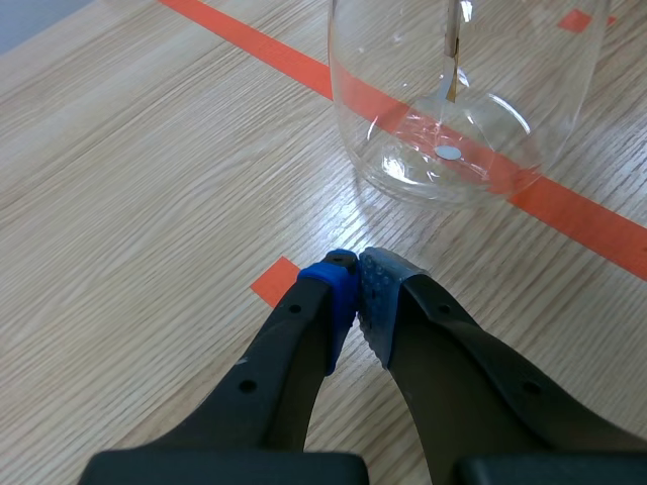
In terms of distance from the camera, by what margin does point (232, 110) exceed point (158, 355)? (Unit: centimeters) 7.3 cm
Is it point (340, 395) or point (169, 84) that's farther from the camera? point (169, 84)
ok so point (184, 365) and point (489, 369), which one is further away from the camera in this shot point (184, 365)
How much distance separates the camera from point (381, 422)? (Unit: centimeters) 13.1 cm
